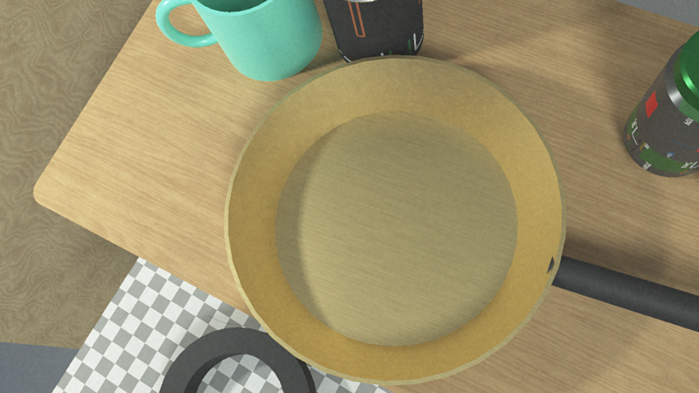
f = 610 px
**Say the depth of the pan at (407,224). (Unit: inches)**
18.2

**Say the depth of the mug at (253,33). (Unit: inches)**
17.7

**Say the depth of pixel (376,223). (Unit: inches)**
18.3

**Say the depth of pixel (485,100). (Unit: inches)**
17.7

**Say the depth of pixel (419,377). (Unit: inches)**
15.3

**Say the depth of pixel (65,159). (Unit: inches)**
20.7

